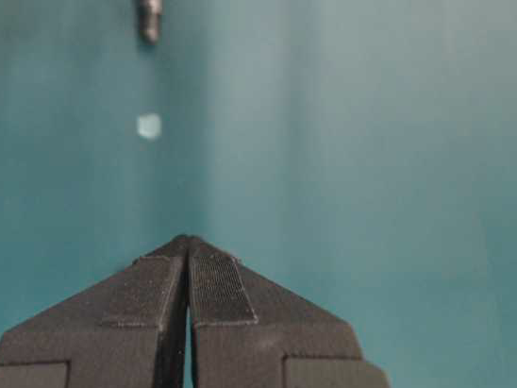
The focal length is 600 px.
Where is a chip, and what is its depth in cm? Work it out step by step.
Location: (150, 126)
Endpoints: (149, 113), (149, 140)
Apparent span = 140 − 113 = 27 px
Real span ≈ 1.5 cm
Distance from the camera = focal length × real span / apparent span = 600 × 1.5 / 27 = 33.3 cm
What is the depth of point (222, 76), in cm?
33.9
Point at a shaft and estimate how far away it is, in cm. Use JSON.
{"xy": [150, 19], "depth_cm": 34.7}
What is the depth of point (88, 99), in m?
0.326
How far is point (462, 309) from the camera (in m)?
0.310
